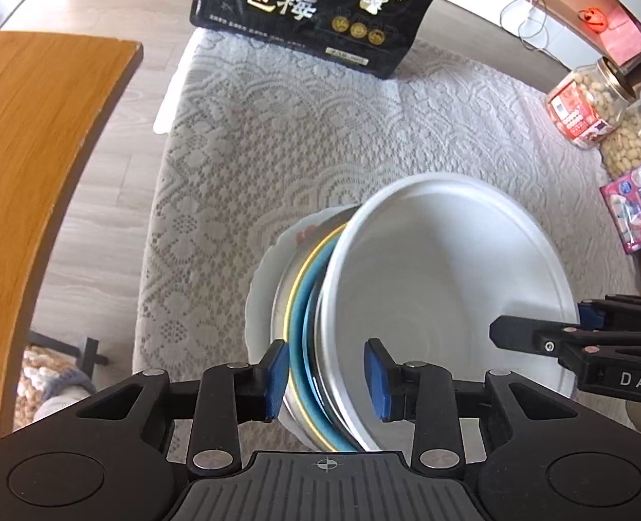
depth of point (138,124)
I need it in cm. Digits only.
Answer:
74
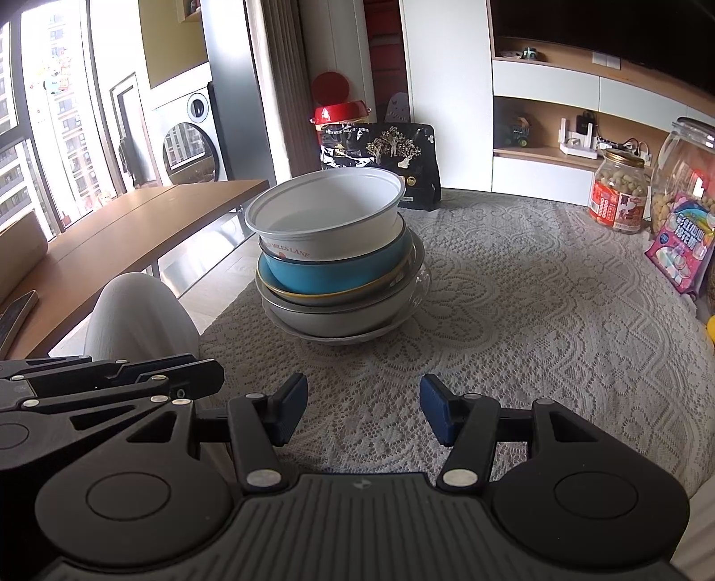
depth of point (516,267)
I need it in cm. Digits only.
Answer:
42
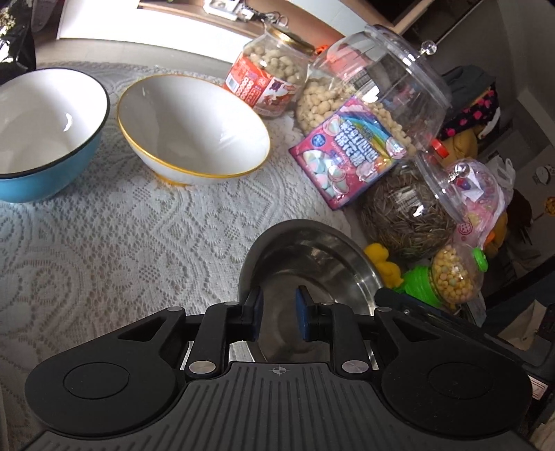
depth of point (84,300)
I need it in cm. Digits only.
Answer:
16
